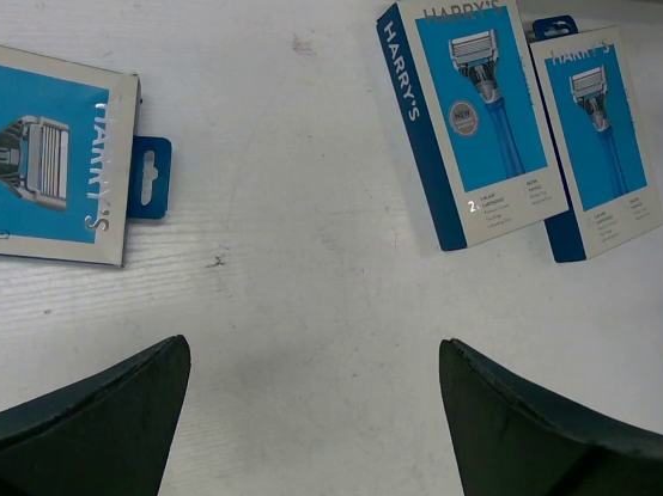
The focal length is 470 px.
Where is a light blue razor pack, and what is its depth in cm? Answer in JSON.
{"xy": [48, 154], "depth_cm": 25.6}
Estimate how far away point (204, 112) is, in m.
0.32
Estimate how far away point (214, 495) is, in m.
0.32
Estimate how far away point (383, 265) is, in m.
0.37
